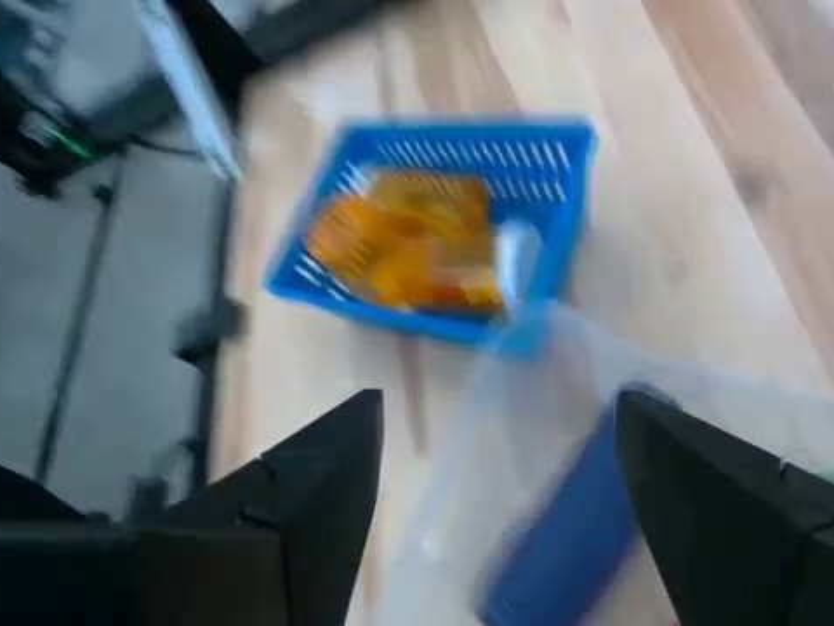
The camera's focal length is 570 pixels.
Determine whether the basket at (529, 155) is positioned to the right of the gripper in the frame. -> Yes.
What's the approach-axis offset to the basket at (529, 155) from the fingertips? I need it in m. Round it. -> I'd say 0.20 m.
